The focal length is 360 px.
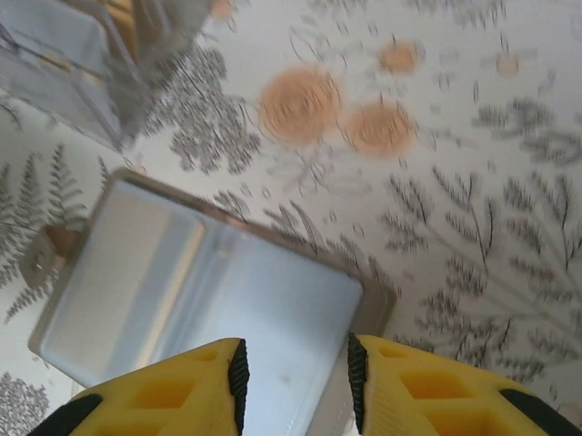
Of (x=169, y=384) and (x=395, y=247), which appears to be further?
(x=395, y=247)

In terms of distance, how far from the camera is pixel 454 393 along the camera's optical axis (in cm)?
6.6

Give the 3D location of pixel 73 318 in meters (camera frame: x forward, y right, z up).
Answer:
(0.171, -0.107, -0.049)

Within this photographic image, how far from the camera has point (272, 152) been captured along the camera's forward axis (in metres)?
0.176

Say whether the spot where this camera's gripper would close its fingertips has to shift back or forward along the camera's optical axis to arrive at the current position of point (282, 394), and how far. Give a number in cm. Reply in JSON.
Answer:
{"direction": "forward", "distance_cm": 5.4}

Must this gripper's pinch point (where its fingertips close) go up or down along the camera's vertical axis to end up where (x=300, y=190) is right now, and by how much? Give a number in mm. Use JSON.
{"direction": "up", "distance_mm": 49}

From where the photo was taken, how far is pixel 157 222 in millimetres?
172

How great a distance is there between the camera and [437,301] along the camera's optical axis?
0.150 meters

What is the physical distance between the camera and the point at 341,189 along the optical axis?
0.545ft

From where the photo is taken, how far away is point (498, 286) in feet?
0.480

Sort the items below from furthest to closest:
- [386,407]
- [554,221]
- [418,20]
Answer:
[418,20]
[554,221]
[386,407]

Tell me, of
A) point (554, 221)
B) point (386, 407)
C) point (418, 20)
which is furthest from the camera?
point (418, 20)

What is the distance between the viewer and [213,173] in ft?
0.592

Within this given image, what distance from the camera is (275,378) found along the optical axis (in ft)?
0.489

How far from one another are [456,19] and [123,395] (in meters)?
0.199

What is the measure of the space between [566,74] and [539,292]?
0.097m

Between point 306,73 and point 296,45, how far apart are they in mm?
17

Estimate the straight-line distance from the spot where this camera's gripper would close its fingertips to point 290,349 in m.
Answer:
0.060

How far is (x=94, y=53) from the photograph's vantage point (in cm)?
16.1

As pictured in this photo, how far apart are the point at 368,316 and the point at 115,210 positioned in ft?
0.436

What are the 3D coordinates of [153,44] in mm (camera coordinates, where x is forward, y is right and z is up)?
(181, -72, 89)

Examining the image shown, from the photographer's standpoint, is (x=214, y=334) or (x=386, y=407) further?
(x=214, y=334)

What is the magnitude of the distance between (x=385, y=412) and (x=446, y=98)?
0.481 ft

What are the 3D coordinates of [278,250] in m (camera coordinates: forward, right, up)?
(0.160, -0.007, -0.015)

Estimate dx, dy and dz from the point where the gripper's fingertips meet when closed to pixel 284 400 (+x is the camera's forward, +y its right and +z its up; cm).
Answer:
(5.4, -0.5, -4.1)

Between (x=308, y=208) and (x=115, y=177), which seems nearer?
(x=308, y=208)

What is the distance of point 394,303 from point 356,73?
11.1cm
